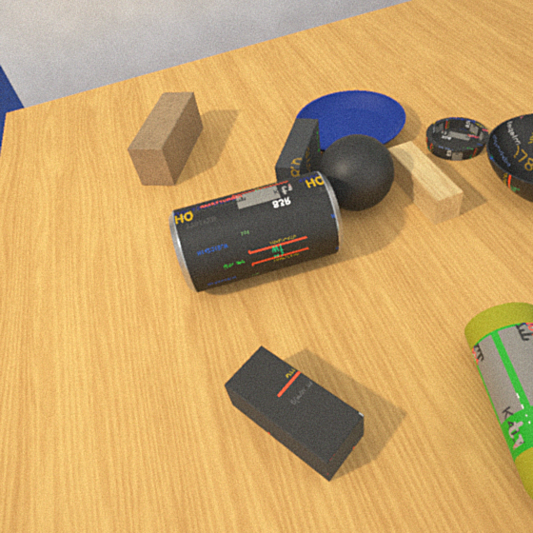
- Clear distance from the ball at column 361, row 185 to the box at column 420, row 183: 0.4 in
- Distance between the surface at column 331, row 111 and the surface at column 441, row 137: 4.8 in
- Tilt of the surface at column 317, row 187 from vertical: 79°
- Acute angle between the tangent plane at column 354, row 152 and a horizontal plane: 22°
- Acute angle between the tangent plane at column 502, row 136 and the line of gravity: 27°
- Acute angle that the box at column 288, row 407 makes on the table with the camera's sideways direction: 41°
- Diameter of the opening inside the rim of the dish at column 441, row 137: 1.8 in
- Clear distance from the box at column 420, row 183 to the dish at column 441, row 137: 1.0 in
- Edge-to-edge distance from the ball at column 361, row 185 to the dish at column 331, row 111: 0.9 in
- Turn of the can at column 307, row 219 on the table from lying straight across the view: 14°
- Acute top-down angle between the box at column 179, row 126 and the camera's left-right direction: 78°
